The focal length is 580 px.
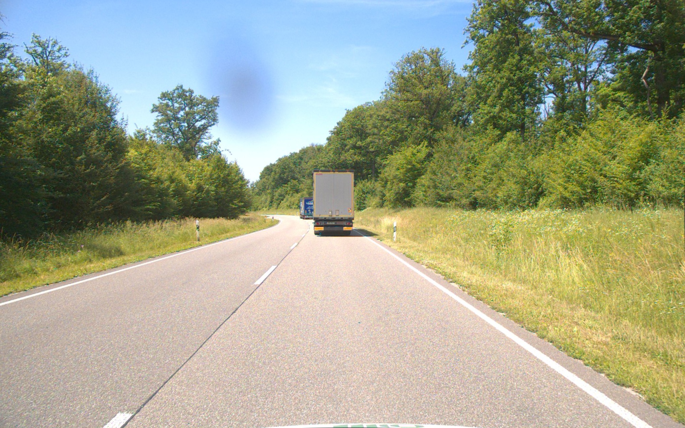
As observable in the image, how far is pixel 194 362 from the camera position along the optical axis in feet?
18.9

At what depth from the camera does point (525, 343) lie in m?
6.88

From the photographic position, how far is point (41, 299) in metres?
10.0

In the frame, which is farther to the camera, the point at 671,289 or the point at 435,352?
the point at 671,289

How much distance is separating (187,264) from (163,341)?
395 inches

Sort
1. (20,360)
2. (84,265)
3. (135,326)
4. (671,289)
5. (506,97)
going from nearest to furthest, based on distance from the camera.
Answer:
(20,360) → (135,326) → (671,289) → (84,265) → (506,97)

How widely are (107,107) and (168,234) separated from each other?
7.48 m

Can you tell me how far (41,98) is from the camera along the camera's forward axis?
26.5m

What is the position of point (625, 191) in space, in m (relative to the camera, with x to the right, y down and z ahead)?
(8.83, -0.57, 18.32)

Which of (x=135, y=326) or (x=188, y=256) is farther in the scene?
(x=188, y=256)

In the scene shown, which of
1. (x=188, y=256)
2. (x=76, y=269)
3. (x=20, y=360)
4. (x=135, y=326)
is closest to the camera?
(x=20, y=360)

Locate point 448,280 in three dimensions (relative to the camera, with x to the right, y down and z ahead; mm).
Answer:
(2308, 1528, 13287)

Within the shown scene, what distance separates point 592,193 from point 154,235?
61.6ft

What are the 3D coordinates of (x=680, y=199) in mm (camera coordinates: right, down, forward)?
(9102, -296, 15781)

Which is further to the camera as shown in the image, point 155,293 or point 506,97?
point 506,97

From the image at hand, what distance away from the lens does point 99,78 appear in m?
32.0

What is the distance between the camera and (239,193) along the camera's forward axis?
7320cm

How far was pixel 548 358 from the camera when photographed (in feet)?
20.1

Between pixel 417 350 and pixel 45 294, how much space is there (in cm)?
763

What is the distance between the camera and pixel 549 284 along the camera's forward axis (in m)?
12.0

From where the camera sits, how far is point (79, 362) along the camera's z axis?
5.76 meters

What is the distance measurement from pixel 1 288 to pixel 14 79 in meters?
12.2

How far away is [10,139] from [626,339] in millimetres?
22531
